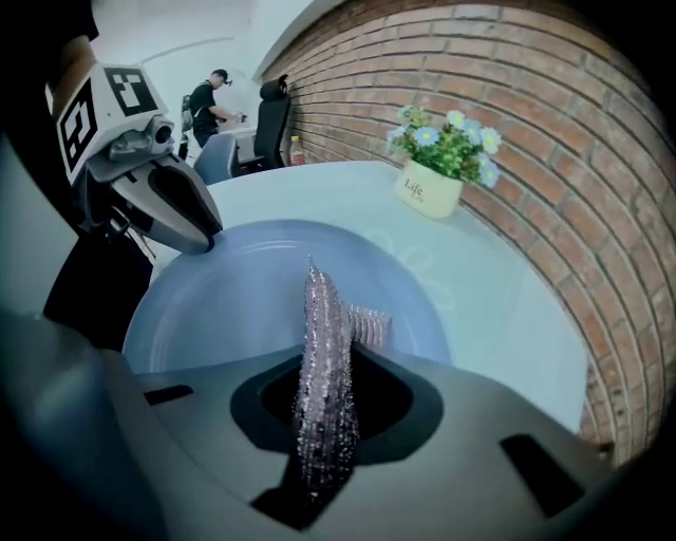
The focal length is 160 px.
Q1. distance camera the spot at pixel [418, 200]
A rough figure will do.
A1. Roughly 0.25m

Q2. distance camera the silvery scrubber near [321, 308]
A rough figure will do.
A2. Roughly 0.08m

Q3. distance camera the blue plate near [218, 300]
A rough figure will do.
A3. Roughly 0.12m

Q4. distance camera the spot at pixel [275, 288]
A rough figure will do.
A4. Roughly 0.14m

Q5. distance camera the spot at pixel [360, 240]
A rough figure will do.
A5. Roughly 0.15m

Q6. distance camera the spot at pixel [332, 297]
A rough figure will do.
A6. Roughly 0.09m

